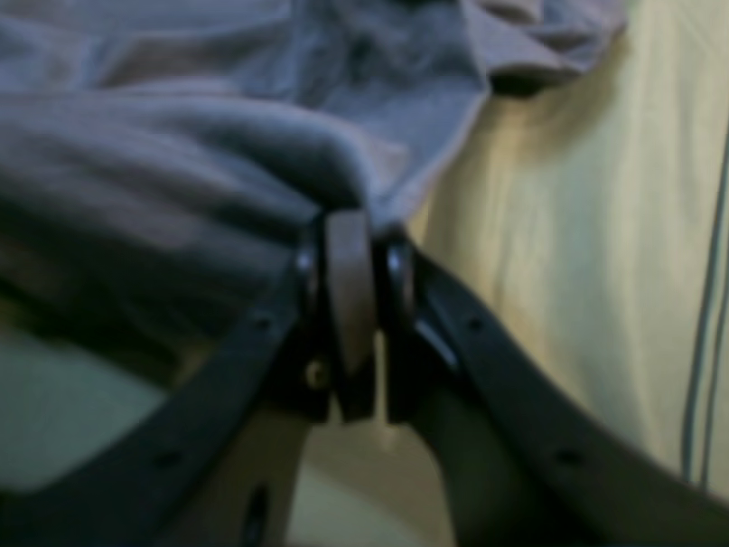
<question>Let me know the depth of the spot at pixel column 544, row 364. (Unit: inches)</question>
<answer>It's about 7.6 in away.</answer>
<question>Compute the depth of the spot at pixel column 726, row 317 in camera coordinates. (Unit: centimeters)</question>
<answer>It's 20.1 cm away.</answer>
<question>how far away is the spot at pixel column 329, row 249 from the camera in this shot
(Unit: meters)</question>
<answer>That's 0.098 m.</answer>
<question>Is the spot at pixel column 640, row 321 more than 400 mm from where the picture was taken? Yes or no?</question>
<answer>no</answer>
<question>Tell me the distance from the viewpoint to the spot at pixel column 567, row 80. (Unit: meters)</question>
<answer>Roughly 0.226 m.</answer>
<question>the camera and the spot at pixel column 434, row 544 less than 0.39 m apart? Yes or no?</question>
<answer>yes</answer>
